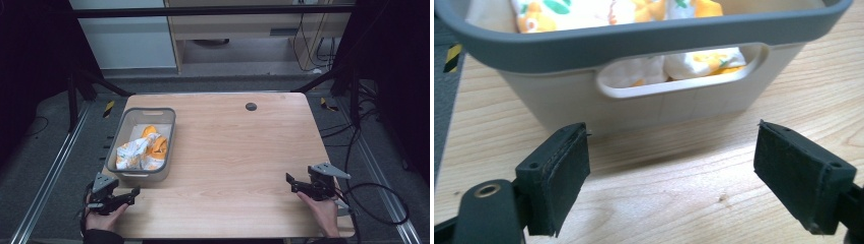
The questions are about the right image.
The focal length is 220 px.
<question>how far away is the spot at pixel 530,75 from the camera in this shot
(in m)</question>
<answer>Around 0.087 m</answer>
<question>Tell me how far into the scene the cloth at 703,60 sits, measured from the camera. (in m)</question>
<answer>Around 0.159 m</answer>
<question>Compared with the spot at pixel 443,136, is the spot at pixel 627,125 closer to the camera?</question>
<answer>Yep</answer>
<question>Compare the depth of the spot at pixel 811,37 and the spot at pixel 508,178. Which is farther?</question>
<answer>The spot at pixel 508,178</answer>
